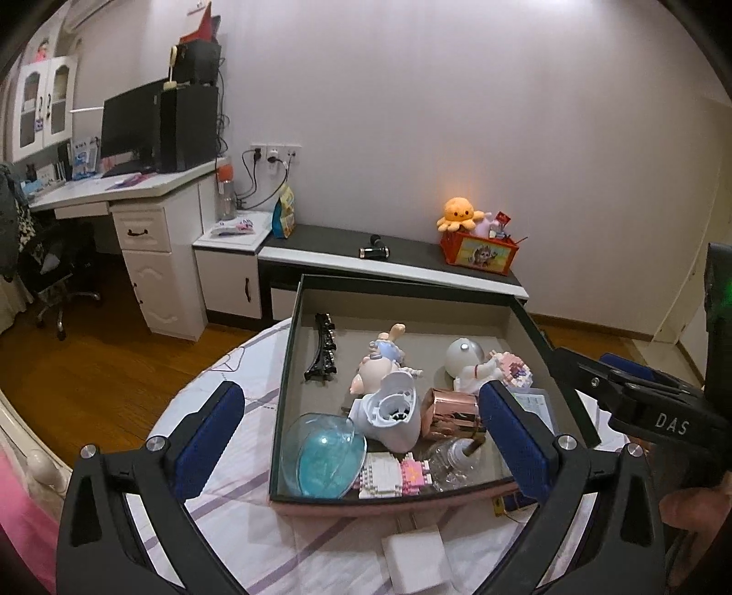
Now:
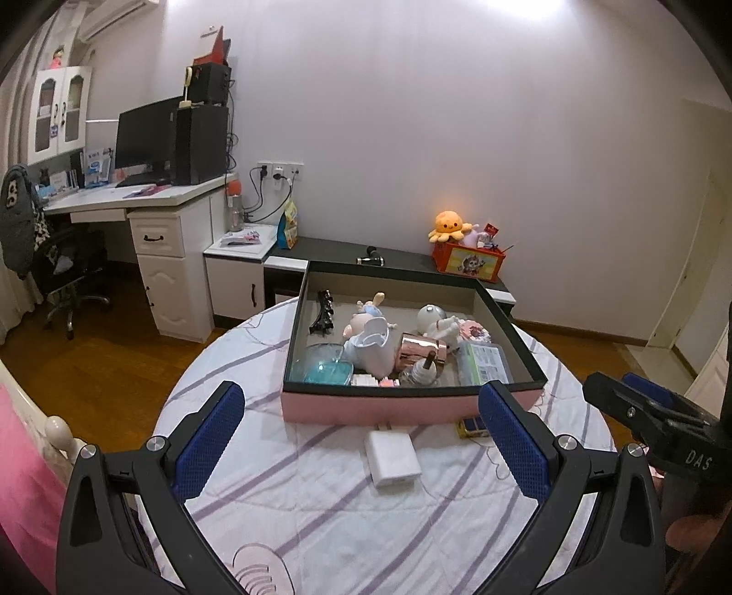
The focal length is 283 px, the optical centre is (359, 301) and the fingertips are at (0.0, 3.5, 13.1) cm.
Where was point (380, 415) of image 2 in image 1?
[403, 512]
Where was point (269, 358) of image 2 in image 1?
[253, 420]
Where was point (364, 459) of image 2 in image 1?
[382, 561]
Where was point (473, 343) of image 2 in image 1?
[516, 391]
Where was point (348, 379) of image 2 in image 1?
[361, 464]
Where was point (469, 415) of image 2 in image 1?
[508, 491]
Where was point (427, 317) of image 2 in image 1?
[461, 356]
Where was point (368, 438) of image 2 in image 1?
[387, 542]
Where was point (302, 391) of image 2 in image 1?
[298, 502]
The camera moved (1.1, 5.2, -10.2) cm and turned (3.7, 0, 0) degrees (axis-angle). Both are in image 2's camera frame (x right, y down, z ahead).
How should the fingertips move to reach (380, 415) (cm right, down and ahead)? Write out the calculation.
In image 1: (403, 512)
Lens distortion: too large to triangulate
Depth by eye ~ 24.9 cm
Right of the camera ~ 2.0 cm
Down from the camera ~ 10.7 cm
From the fingertips = (right, down, depth) - fingertips = (2.0, 10.7, 24.9) - (0.0, 3.5, 13.1) = (2.0, 7.2, 11.8) cm
Is that point where the fingertips would close? no
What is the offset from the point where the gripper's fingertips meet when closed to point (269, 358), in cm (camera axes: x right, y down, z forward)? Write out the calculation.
In image 1: (253, 420)
Lens distortion: too large to triangulate
Depth by eye ~ 31.5 cm
Right of the camera ~ -10.5 cm
Down from the camera ~ 6.7 cm
From the fingertips = (right, down, depth) - fingertips = (-10.5, 6.7, 31.5) - (0.0, 3.5, 13.1) = (-10.5, 3.2, 18.4) cm
Is that point where the fingertips would close? no
